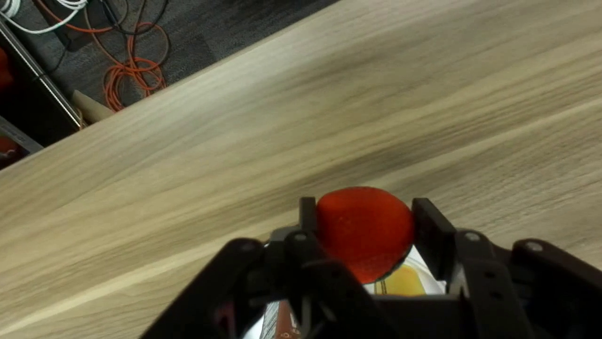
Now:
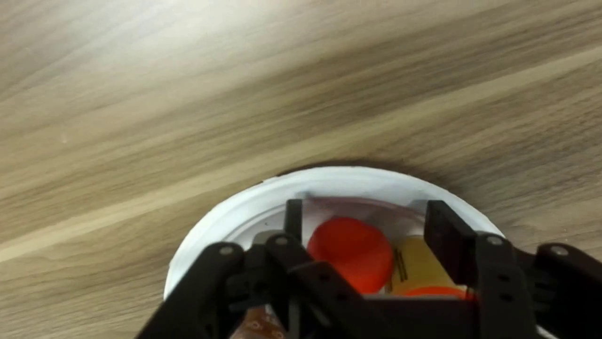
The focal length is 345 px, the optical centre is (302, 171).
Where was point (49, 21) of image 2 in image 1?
[134, 138]
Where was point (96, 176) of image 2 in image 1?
[164, 235]
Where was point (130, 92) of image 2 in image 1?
[189, 178]
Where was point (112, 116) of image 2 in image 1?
[176, 195]
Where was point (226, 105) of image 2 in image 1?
[255, 183]
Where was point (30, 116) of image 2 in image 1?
[119, 198]
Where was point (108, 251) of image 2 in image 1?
[172, 287]
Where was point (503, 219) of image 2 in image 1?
hidden
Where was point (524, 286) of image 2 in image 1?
on the gripper
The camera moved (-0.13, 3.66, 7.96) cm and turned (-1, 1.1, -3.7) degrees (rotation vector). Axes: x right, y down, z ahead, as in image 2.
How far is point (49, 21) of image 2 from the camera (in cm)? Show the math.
Match in image 1: (134, 138)
Lens distortion: small
Without the rotation = (134, 138) rotated by (1, -1.1, 3.7) degrees = (128, 120)
Disparity in y = 120 - 21 = 99 px
Pixels from centre = 120 - 171 = -51 px
Depth = (focal length * move down - pixels from centre * move ahead) / disparity = (345 * 3.66 - (-51) * 7.96) / 99 = (1262.7 - (-405.96)) / 99 = 1668.66 / 99 = 16.9 cm
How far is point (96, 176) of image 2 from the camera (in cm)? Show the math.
Match in image 1: (164, 235)
Lens distortion: small
Without the rotation = (164, 235) rotated by (1, -1.1, 3.7) degrees = (153, 220)
Disparity in x = 153 - 96 = 57 px
Pixels from centre = 153 - 302 = -149 px
Depth = (focal length * move right - pixels from centre * move ahead) / disparity = (345 * (-0.13) - (-149) * 7.96) / 57 = (-44.85 - (-1186.04)) / 57 = 1141.19 / 57 = 20.0 cm
